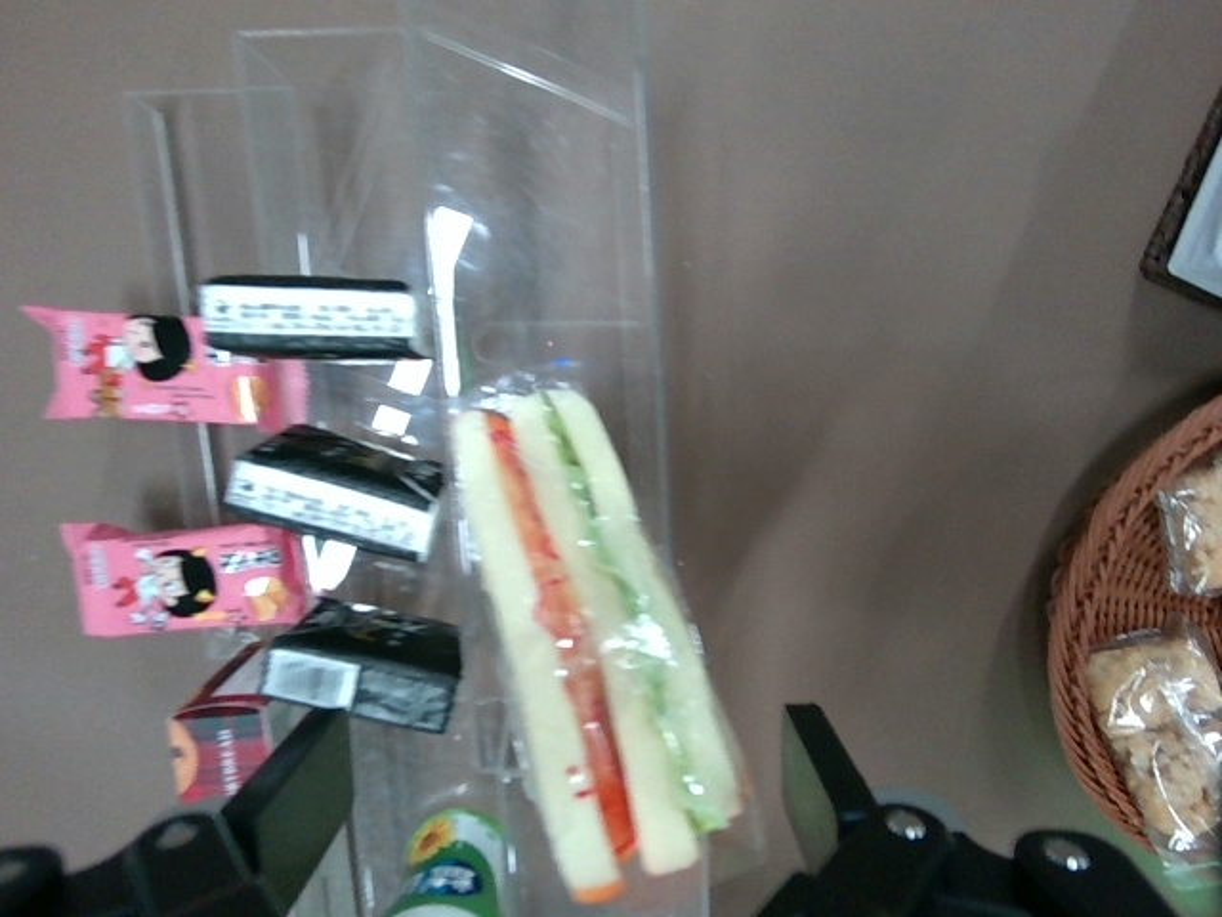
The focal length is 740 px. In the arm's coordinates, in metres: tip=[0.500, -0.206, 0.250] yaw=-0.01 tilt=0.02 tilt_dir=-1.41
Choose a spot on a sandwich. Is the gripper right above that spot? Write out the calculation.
Sandwich: pixel (594, 652)
Going straight down, the gripper lands at: (583, 636)
Gap right in the picture: about 0.003 m
Gap up in the picture: about -0.003 m
Picture right, in the arm's axes = (cos(yaw), sin(yaw)) = (cos(-0.01), sin(-0.01)) = (1.000, -0.010)
Picture up, in the arm's axes = (-sin(yaw), cos(yaw)) = (0.010, 1.000)
Move = gap right * picture right + gap up * picture up = 0.003 * (1.000, -0.010) + (-0.003) * (0.010, 1.000) = (0.003, -0.003) m
New position = tip + move = (0.500, -0.206) + (0.003, -0.003) = (0.503, -0.209) m
Length of the move = sqrt(0.003^2 + (-0.003)^2) = 0.004 m
Lined up (within 0.02 m)? 0.004 < 0.02, so yes
